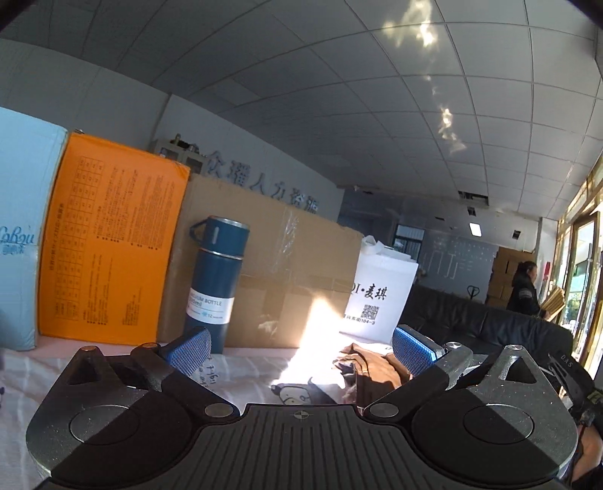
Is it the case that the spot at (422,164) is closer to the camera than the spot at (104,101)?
No
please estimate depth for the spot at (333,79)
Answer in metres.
2.24
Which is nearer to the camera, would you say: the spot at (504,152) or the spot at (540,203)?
spot at (504,152)
